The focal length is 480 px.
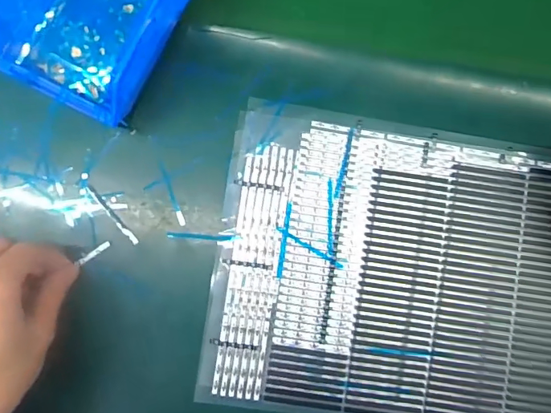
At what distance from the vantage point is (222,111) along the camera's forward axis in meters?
0.385

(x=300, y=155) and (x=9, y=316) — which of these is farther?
(x=300, y=155)

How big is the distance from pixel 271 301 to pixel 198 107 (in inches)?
6.55

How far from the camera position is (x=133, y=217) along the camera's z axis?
1.251ft

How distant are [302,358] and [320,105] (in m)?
0.203

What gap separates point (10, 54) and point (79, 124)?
0.067 m

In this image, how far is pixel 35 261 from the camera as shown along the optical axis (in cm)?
33.5

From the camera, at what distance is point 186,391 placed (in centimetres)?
38.3

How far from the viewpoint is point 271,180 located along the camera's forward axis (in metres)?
0.380

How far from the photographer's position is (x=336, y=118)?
1.276 feet

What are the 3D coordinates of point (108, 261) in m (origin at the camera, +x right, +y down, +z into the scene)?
(-0.132, 0.043, 0.380)

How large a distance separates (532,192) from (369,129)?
14.1 cm

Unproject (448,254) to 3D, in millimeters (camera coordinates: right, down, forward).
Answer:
(138, 38, 380)

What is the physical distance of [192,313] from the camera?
0.387 m

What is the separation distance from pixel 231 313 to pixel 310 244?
0.267 feet

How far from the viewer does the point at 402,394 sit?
37.7cm

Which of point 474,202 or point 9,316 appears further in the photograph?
point 474,202

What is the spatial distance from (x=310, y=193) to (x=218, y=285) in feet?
0.335

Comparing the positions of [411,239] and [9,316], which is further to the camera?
[411,239]

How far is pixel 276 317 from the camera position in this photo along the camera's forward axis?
37.6cm

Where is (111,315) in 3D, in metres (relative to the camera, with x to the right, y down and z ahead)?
(-0.130, 0.086, 0.380)
